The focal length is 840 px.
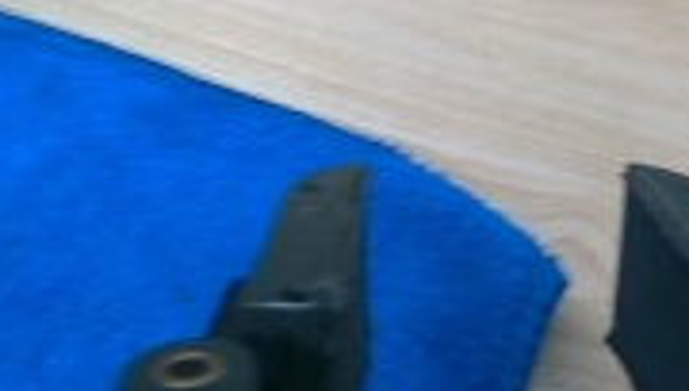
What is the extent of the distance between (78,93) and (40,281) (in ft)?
0.123

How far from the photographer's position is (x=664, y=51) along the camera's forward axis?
0.493 ft

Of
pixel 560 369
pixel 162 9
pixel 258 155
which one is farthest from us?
pixel 162 9

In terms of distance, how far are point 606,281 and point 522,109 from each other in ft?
0.117

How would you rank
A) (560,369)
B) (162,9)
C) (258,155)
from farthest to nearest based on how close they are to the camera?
1. (162,9)
2. (258,155)
3. (560,369)

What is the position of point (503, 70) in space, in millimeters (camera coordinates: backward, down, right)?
(-153, -23, 30)

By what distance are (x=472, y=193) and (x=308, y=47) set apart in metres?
0.045

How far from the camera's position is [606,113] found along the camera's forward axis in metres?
0.145

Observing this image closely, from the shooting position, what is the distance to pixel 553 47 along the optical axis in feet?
0.504

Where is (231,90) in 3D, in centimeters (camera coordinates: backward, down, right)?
(-15.6, -2.0, -2.0)

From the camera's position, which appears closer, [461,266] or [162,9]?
[461,266]

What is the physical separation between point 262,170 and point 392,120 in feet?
0.082

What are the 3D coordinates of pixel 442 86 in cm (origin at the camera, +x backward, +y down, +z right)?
(-15.3, -2.0, 1.8)

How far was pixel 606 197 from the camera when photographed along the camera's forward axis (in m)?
0.137

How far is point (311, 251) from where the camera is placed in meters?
0.082

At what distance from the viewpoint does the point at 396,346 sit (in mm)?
126

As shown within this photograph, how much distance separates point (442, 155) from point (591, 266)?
3.2cm

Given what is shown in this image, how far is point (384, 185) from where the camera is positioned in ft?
0.454

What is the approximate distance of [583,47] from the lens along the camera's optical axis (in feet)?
0.502

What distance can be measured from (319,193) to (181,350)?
2.9cm

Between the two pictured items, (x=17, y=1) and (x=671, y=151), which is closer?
(x=671, y=151)

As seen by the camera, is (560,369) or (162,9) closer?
(560,369)

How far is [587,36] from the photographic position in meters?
0.154
